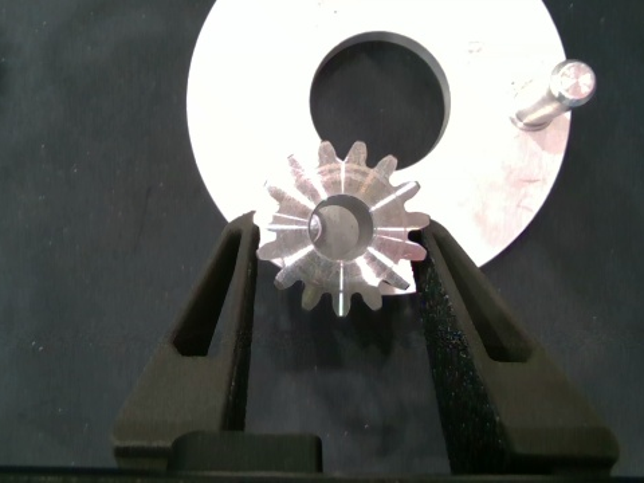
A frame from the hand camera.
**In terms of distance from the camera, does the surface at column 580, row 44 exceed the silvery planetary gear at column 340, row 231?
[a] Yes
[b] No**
a

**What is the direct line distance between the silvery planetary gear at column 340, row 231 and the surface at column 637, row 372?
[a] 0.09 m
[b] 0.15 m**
b

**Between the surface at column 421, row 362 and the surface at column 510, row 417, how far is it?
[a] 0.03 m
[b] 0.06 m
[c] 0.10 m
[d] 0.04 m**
c

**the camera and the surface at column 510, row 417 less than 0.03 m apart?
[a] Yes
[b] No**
b

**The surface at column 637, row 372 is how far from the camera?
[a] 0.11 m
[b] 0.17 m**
b

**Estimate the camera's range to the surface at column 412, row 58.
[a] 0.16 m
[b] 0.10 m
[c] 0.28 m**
a

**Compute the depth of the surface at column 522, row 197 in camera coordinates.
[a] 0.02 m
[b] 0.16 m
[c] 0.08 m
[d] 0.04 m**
b

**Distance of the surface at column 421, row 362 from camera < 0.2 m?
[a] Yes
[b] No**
a

